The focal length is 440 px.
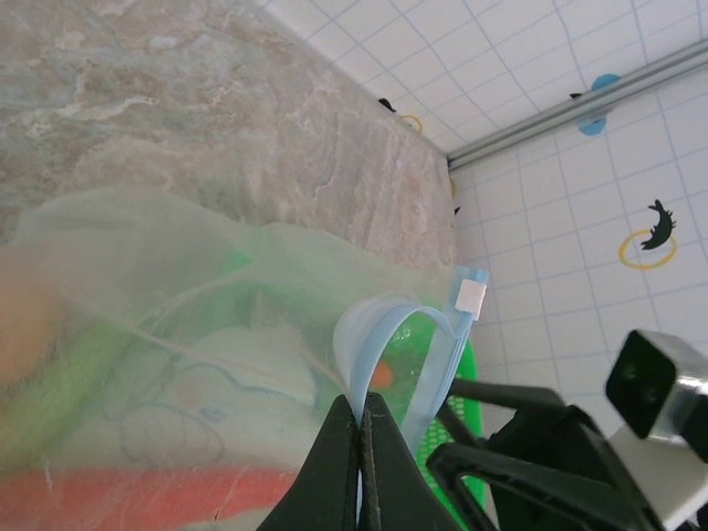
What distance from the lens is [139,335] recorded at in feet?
1.059

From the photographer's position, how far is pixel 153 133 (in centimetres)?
39.0

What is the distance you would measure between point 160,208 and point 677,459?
1.268 ft

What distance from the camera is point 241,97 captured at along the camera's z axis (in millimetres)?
488

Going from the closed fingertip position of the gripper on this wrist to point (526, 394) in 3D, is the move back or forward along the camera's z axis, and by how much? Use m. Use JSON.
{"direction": "forward", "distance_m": 0.138}

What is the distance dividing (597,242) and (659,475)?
2.163ft

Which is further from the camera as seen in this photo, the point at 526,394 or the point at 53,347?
the point at 53,347

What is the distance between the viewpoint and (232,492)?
31.8 centimetres

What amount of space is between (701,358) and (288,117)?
47.9cm

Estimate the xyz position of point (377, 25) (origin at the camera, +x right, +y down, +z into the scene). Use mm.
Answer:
(36, -351, 626)

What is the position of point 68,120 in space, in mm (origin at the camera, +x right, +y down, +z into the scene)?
(-223, -115, 335)

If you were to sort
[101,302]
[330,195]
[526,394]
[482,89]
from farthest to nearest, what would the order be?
[482,89] > [330,195] > [101,302] > [526,394]

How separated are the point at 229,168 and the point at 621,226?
2.165ft

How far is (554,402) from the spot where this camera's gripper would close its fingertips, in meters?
0.181

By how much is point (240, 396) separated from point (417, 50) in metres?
0.586

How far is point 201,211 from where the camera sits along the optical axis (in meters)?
0.408

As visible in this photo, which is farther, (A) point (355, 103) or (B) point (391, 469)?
(A) point (355, 103)

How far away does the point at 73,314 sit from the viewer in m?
0.300

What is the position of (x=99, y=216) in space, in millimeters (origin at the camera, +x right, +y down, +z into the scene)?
(-198, -40, 336)

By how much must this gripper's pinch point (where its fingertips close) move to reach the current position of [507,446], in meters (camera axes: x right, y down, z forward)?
(0.085, 0.067, 0.145)

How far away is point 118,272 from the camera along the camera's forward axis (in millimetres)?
334

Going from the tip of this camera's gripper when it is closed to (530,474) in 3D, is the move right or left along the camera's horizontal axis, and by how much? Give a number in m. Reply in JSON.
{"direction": "right", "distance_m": 0.073}

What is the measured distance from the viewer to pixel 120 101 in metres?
0.372

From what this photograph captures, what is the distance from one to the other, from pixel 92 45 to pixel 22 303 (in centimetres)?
22.9

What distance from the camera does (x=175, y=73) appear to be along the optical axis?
425 millimetres

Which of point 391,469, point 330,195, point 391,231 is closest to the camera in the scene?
point 391,469

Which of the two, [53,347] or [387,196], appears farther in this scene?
[387,196]
